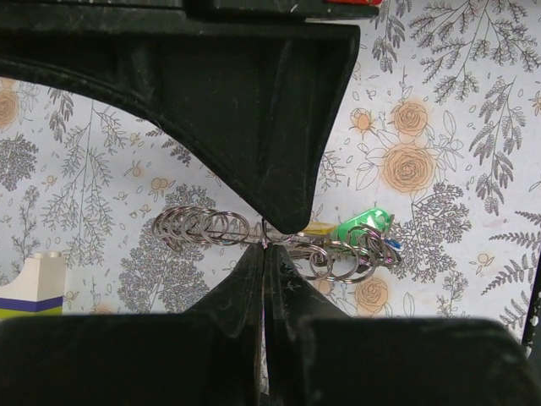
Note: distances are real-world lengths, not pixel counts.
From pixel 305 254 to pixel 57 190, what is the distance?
0.838ft

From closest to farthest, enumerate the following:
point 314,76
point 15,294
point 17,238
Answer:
point 314,76 → point 15,294 → point 17,238

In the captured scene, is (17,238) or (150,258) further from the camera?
(17,238)

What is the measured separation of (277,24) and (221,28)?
0.052 ft

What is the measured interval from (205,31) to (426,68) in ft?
0.871

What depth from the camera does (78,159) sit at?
0.361 metres

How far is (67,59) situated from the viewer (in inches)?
3.32

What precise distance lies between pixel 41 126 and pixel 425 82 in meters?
0.371

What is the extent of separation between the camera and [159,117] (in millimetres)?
96

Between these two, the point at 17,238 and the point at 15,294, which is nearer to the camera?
the point at 15,294

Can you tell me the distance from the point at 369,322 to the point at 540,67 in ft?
1.118

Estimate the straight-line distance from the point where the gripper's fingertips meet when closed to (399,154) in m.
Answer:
0.192

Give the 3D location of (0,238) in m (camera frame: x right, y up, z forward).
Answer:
(-0.278, -0.036, 0.374)

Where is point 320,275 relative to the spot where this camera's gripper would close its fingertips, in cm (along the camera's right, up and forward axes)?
(4.2, -4.0, 15.2)

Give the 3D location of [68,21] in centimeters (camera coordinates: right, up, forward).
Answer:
(-4.1, 3.7, 7.4)

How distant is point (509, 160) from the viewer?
0.918 ft

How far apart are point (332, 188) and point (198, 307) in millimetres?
238

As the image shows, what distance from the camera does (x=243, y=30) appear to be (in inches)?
3.59

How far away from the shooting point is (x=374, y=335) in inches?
1.25

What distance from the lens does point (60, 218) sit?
1.182ft

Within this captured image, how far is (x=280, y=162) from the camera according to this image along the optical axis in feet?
0.424

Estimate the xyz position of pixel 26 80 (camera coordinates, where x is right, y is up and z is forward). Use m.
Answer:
(-0.051, 0.026, 0.077)

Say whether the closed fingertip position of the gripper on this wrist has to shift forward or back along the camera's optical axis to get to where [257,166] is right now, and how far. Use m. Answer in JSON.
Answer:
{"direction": "back", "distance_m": 0.023}

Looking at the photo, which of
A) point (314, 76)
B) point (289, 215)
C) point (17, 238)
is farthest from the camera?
point (17, 238)

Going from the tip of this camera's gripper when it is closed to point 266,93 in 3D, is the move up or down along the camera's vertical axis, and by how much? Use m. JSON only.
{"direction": "up", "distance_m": 0.054}

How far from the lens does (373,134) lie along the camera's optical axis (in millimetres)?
303
